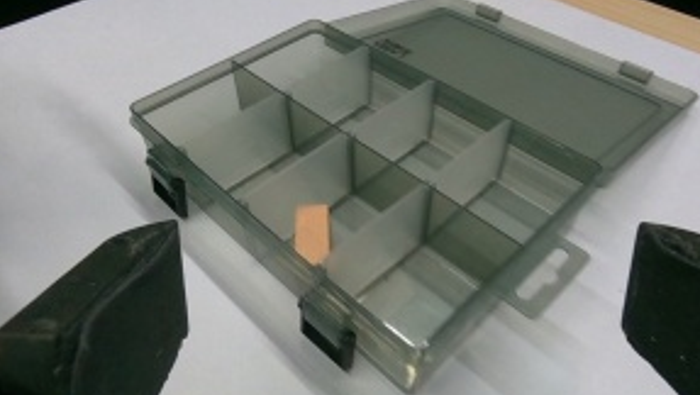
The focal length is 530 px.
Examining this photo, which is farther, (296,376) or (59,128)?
(59,128)

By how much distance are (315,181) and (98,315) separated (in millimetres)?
191

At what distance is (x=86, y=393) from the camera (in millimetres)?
60

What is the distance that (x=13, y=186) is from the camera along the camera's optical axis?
292 millimetres

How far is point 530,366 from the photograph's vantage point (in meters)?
0.213

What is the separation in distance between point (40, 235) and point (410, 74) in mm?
211

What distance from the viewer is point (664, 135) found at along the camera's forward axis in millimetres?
312

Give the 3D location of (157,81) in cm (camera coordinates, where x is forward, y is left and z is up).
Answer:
(36.1, 13.0, 7.8)

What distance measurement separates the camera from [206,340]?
0.735 ft

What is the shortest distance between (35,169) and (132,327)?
0.908 feet

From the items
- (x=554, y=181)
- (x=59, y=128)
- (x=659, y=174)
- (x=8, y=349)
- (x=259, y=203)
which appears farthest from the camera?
(x=59, y=128)

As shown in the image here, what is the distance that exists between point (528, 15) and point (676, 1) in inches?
56.59

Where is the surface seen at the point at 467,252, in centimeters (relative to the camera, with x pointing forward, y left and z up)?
(23.5, -5.2, -2.4)

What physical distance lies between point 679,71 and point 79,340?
40.5 centimetres

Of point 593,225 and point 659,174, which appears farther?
point 659,174

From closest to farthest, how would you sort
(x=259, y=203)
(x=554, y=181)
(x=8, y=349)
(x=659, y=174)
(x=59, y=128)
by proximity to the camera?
(x=8, y=349) → (x=259, y=203) → (x=554, y=181) → (x=659, y=174) → (x=59, y=128)

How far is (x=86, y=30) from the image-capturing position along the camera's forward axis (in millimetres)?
410

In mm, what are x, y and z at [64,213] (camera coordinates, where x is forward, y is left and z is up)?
(278, 149, -8)

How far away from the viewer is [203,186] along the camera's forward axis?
241mm

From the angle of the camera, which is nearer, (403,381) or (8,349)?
(8,349)

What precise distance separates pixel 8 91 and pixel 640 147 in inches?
15.54

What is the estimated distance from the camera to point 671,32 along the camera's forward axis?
16.42 inches

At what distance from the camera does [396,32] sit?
38.3cm
